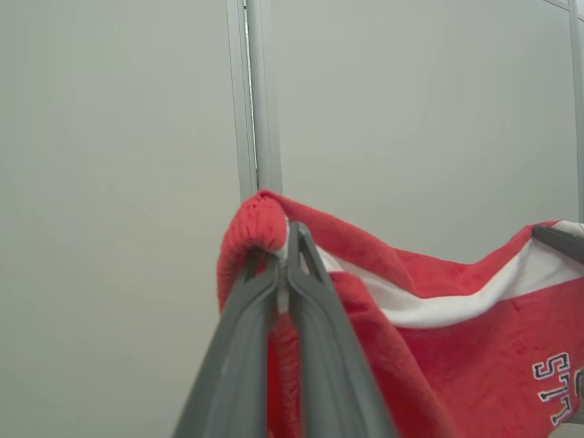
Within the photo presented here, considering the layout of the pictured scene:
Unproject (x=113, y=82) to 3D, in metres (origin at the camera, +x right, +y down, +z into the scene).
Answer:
(-0.220, -0.169, 0.397)

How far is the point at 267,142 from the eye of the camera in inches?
19.43

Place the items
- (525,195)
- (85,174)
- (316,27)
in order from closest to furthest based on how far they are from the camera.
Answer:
(85,174) < (316,27) < (525,195)

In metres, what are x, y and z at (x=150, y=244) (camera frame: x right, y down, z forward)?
(-0.180, 0.033, 0.418)

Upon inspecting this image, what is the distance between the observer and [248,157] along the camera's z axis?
0.48m

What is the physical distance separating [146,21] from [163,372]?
0.46 m

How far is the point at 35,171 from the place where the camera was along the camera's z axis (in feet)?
1.19

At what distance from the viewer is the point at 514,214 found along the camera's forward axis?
31.26 inches

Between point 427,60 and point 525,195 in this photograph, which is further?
point 525,195

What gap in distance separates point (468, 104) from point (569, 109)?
47.3cm

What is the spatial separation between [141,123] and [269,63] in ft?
0.72

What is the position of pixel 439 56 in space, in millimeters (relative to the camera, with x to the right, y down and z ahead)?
(305, -337, 665)

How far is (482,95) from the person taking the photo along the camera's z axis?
0.73 meters

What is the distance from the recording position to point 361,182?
0.58 m

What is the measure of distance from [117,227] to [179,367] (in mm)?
204

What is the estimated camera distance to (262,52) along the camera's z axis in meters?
0.50

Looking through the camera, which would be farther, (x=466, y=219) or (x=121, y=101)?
(x=466, y=219)

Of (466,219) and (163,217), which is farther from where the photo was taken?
(466,219)

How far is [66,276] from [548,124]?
112.3 centimetres

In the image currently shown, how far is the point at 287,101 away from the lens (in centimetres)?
51.0

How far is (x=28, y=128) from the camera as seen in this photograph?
35.8cm

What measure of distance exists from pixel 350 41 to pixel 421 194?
31.5 cm

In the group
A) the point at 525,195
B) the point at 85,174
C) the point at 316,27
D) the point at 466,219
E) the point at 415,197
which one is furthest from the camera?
the point at 525,195
